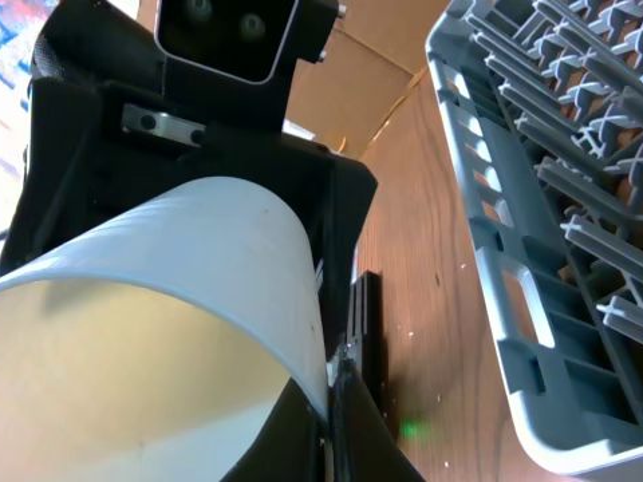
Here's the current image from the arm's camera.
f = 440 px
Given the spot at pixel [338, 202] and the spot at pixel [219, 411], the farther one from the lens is the spot at pixel [338, 202].
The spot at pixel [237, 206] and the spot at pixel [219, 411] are 0.065 m apart.
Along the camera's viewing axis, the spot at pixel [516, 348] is 0.231 m out.
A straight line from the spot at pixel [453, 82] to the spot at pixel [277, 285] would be 0.438 m long.
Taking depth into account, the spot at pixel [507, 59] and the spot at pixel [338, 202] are 0.349 m apart.
